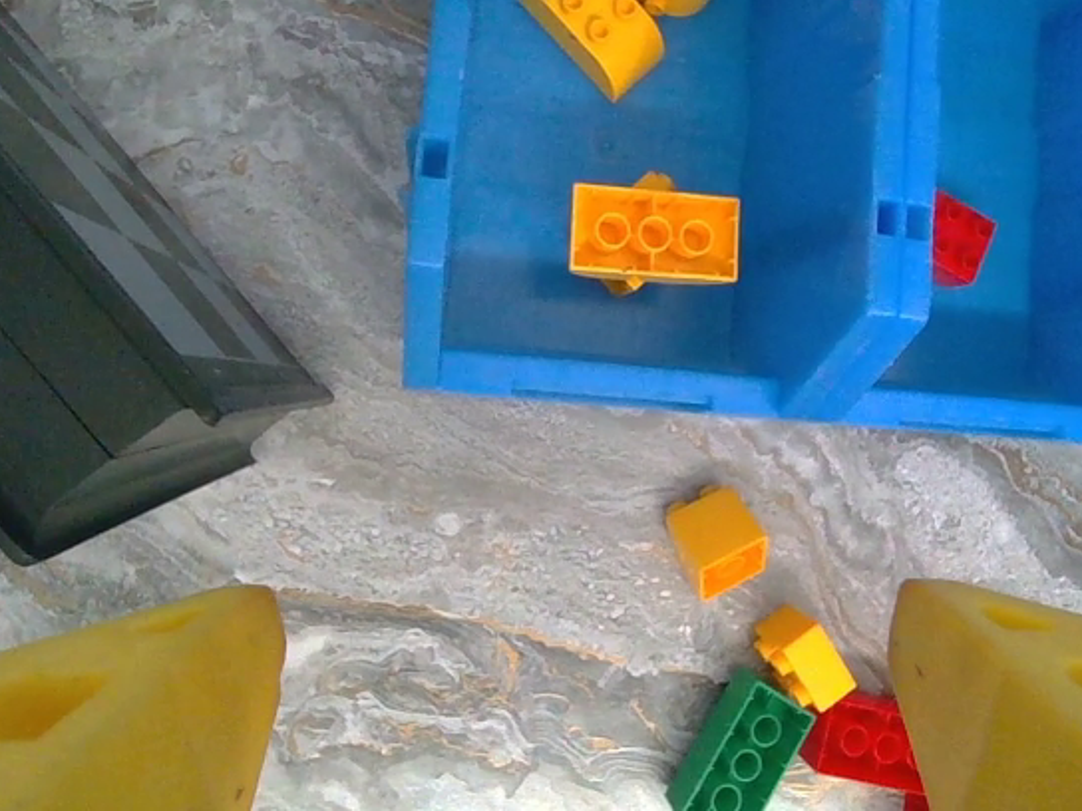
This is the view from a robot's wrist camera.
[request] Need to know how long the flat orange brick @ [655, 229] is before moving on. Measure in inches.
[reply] about 2.5 inches
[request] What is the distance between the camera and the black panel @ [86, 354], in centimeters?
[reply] about 14.4 centimeters
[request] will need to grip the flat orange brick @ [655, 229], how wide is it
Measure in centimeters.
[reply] about 3.2 centimeters
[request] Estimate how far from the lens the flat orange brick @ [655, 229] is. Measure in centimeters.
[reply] about 29.0 centimeters
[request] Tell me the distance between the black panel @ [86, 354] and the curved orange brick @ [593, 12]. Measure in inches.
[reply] about 9.8 inches
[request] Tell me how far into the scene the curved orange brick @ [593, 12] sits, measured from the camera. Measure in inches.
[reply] about 12.8 inches
